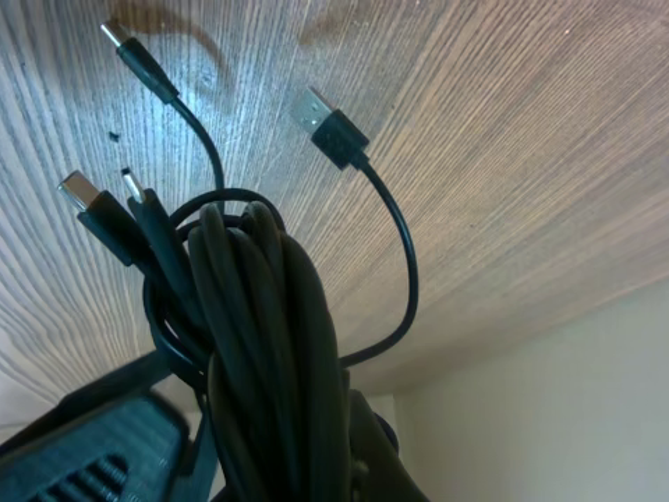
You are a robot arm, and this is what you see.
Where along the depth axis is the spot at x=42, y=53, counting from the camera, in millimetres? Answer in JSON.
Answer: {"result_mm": 144}
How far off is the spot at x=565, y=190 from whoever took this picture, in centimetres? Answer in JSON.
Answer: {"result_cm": 27.2}
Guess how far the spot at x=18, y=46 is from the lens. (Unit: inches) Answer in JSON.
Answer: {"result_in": 5.6}
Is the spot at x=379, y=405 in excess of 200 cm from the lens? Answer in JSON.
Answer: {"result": false}
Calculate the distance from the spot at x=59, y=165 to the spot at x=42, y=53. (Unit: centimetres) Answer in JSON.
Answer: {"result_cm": 6.1}
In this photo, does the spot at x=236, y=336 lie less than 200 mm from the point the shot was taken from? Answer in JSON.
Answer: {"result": true}
